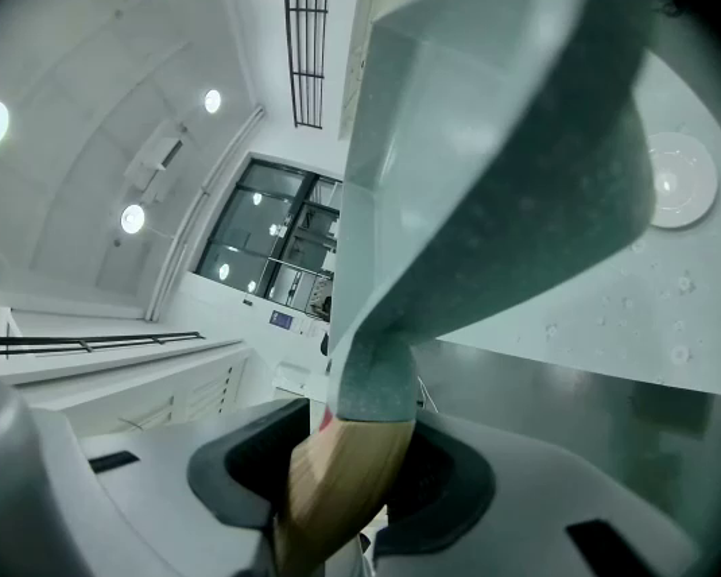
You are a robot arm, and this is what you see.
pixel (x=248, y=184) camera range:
4.2 m.
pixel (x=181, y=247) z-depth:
3.4 m.
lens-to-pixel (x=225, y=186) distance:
3.8 m.
